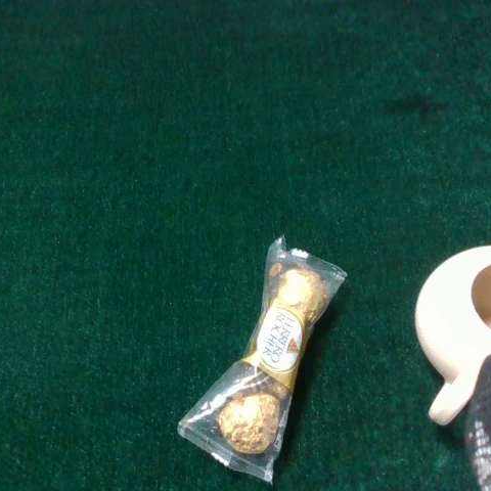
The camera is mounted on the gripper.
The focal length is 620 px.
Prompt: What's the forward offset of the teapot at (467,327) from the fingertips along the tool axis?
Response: 0.181 m

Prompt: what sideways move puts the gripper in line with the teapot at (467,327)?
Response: Right: 0.139 m

